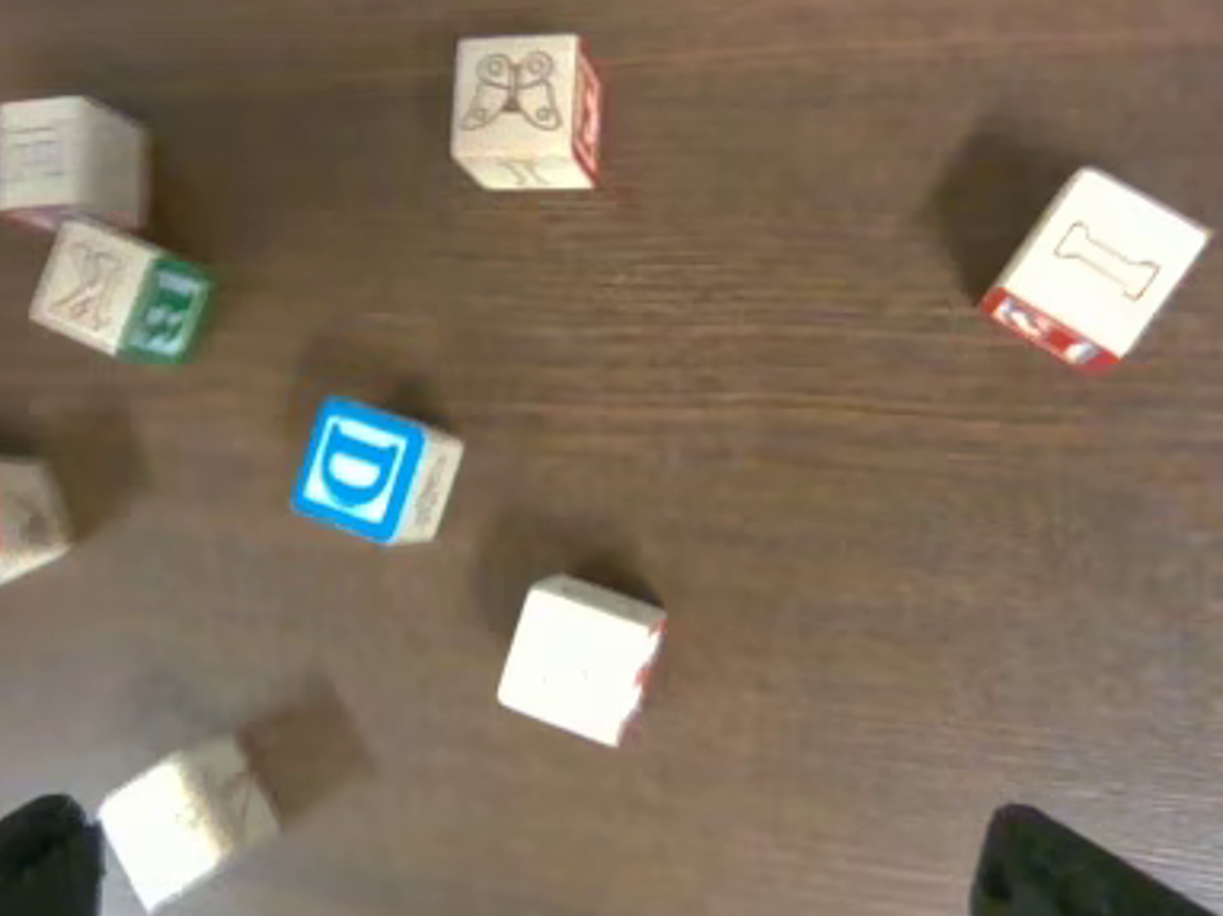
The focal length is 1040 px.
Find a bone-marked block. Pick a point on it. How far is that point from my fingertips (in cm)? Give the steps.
Where the fingertips would meet: pixel (528, 856), depth ≈ 9.5 cm
Bone-marked block: pixel (1109, 250), depth ≈ 21.9 cm
Ahead = object depth - fingertip depth = 21.9 - 9.5 = 12.4 cm
Right of the fingertips ≈ 12.4 cm
Down from the fingertips ≈ -8.3 cm
Straight-line distance = √(ahead² + right² + down²) = √(12.4² + 12.4² + (-8.3)²) = 19.4 cm
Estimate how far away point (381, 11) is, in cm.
29.9
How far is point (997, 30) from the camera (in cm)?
25.7
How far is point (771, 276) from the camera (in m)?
0.268
